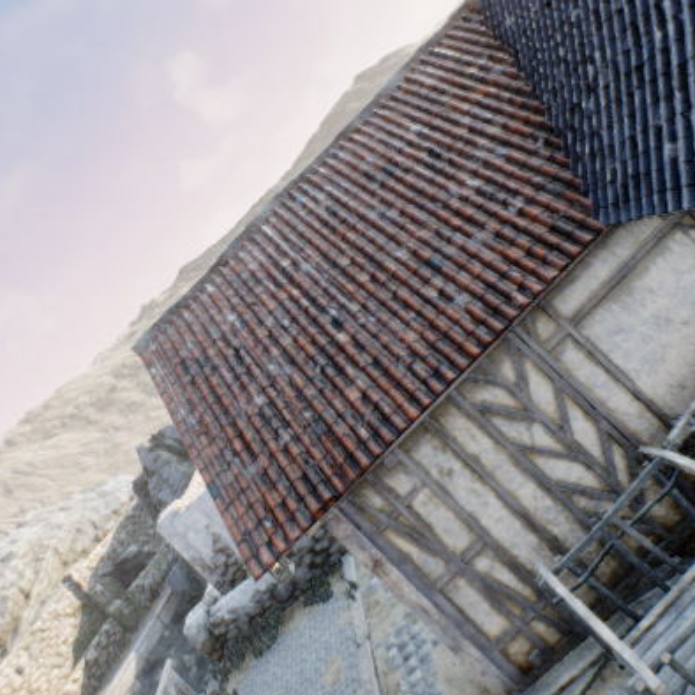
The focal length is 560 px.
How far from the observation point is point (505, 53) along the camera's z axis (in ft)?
26.4

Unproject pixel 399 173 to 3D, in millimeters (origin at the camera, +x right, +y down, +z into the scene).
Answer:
(707, -2496, 7940)

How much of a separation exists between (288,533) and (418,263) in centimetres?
352

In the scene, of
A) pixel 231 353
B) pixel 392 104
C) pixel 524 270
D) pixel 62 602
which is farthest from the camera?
pixel 62 602

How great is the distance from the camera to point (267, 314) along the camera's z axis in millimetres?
8028

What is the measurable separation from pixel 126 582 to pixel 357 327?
2171cm

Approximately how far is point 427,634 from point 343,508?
3.57 metres

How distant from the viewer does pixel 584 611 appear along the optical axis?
5.70 m

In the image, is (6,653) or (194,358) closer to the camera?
(194,358)

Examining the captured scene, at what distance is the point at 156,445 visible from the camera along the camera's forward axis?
24741 mm

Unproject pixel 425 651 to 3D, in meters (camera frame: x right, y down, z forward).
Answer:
(0.98, 4.14, 8.82)

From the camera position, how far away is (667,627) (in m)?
6.29

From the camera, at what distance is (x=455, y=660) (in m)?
8.26

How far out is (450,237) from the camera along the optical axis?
280 inches

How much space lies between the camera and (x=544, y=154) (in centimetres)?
701

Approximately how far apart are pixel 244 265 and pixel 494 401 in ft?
13.8

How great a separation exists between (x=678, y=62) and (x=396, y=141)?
161 inches

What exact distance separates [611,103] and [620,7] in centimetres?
88

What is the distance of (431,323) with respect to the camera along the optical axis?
6.77m

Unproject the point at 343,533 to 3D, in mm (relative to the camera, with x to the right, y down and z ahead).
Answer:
(-110, 1997, 6655)

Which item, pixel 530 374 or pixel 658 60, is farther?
pixel 530 374

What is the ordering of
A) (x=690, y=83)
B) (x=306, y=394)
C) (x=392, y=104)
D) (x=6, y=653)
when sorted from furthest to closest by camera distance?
1. (x=6, y=653)
2. (x=392, y=104)
3. (x=306, y=394)
4. (x=690, y=83)

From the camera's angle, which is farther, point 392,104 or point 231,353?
point 392,104
